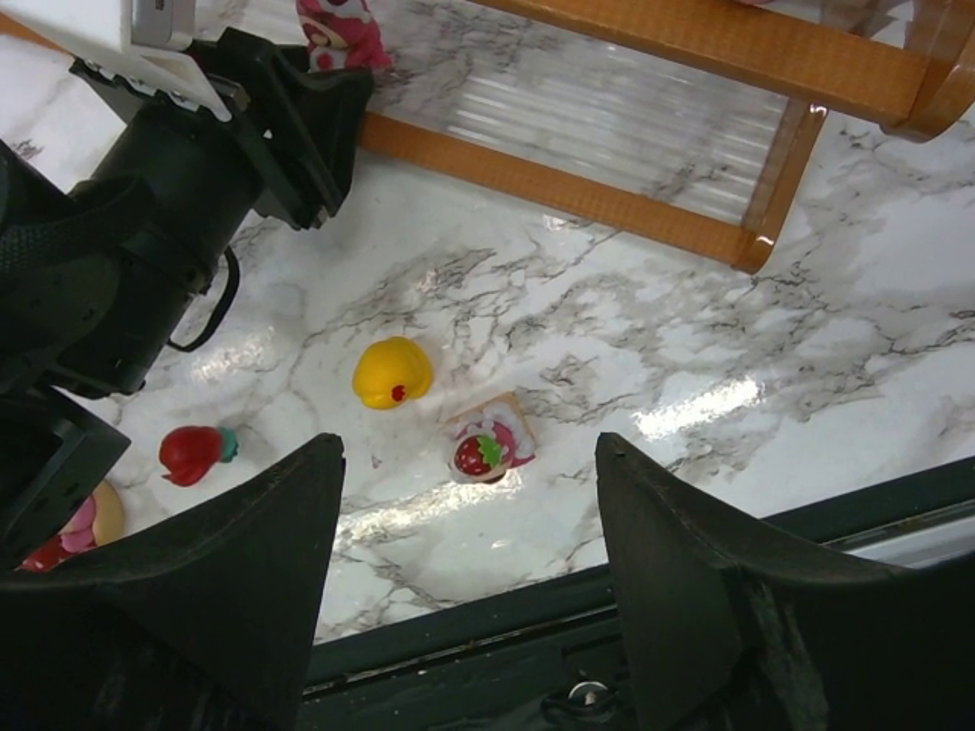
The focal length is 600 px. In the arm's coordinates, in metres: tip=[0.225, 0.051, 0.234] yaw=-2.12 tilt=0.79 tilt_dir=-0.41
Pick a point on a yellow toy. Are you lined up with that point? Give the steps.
Yellow toy: pixel (392, 372)
Where the gripper would land, going straight down: (532, 366)
Gap right in the picture ~ -0.073 m
Gap up in the picture ~ 0.002 m
Picture right, in the arm's axes = (cos(yaw), sin(yaw)) = (cos(-2.12), sin(-2.12)) = (-0.522, -0.853)
Picture up, in the arm's axes = (-sin(yaw), cos(yaw)) = (0.853, -0.522)
Move = gap right * picture right + gap up * picture up = -0.073 * (-0.522, -0.853) + 0.002 * (0.853, -0.522) = (0.040, 0.061) m
New position = tip + move = (0.225, 0.051) + (0.040, 0.061) = (0.265, 0.112) m
Length of the move = sqrt(0.040**2 + 0.061**2) = 0.073 m
Lined up (within 0.02 m)? 0.073 >= 0.02, so no
